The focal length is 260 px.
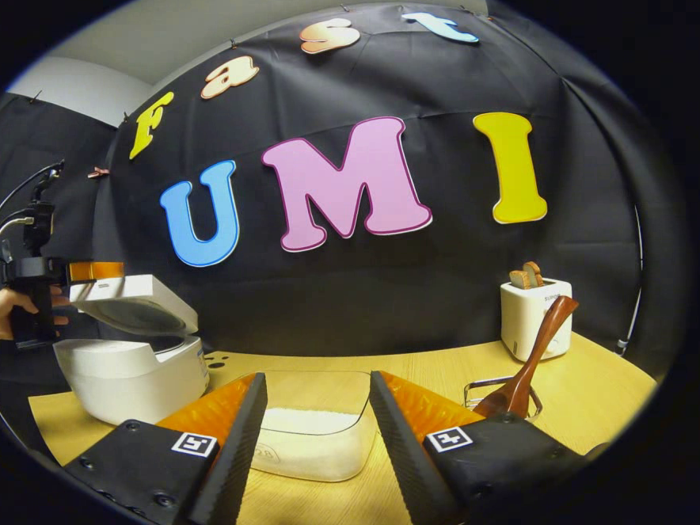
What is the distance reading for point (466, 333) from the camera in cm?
58.3

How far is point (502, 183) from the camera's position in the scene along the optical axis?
19.77 inches

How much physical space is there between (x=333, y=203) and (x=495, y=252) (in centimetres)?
40.7

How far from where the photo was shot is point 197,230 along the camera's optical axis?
0.626 meters

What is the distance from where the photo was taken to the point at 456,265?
22.17 inches

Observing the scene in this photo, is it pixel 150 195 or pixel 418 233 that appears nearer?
pixel 418 233

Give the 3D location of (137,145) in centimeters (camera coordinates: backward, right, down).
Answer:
(-64.5, -82.0, -55.1)

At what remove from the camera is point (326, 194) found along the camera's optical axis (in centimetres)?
57.5

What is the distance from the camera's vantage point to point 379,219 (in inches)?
22.35

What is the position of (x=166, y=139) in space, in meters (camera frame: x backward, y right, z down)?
(-0.620, -0.616, -0.502)

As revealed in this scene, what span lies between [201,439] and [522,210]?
0.683 meters

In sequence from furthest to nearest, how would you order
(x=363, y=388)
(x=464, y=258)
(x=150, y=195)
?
(x=150, y=195) → (x=464, y=258) → (x=363, y=388)

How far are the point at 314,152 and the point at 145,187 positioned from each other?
0.626 metres

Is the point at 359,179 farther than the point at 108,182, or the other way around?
the point at 108,182

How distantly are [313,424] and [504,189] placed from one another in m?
0.666

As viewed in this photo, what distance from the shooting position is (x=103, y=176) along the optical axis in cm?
64.4

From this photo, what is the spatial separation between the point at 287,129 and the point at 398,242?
1.440 ft

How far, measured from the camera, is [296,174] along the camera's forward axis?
0.579 metres

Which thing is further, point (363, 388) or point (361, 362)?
point (361, 362)

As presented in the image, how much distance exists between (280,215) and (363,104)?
39.9cm

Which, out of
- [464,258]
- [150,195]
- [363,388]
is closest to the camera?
[363,388]

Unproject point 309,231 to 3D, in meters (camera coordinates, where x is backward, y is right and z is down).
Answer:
(-0.594, -0.096, -0.084)

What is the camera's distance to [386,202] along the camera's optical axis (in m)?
0.560
